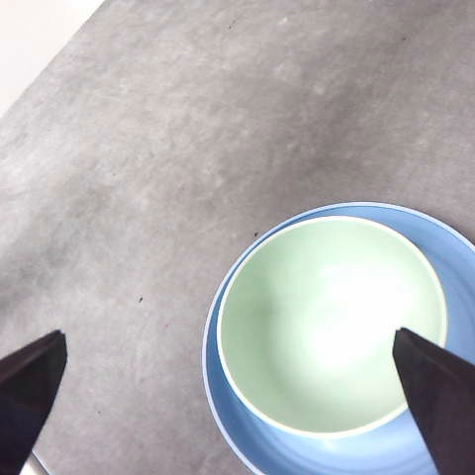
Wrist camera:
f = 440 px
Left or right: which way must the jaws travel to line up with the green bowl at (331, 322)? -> right
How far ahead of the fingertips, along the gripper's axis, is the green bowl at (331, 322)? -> 17.2 centimeters
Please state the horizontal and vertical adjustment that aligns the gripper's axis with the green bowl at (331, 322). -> 7.2 centimeters right, 10.1 centimeters down
